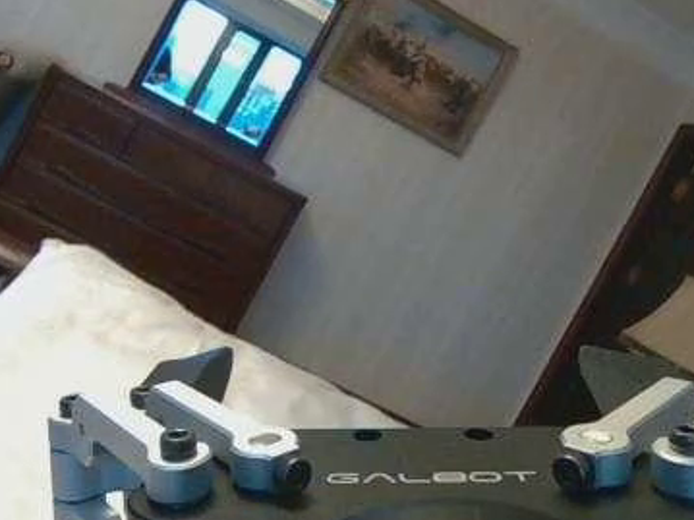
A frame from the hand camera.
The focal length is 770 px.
| more distant: the point at (426, 345) or the point at (10, 348) | point at (426, 345) |
| the point at (254, 231) distance from viewpoint (m) | 3.18 |
| the point at (337, 281) range from camera (m) | 3.77 |
